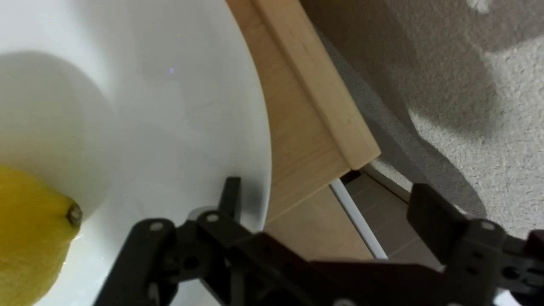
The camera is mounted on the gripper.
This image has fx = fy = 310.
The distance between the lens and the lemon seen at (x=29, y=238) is 0.131 m.
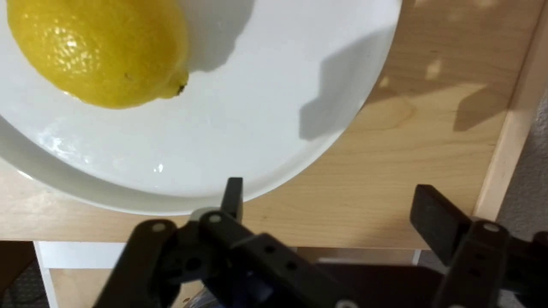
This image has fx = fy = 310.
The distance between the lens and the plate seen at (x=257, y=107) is 0.199 m.
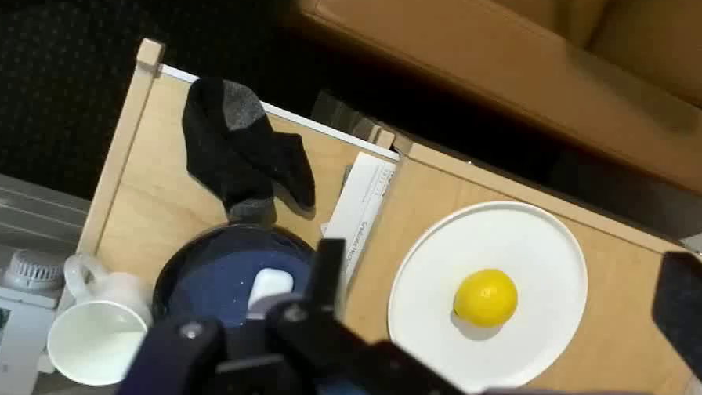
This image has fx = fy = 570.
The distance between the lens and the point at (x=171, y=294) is 0.648 m.
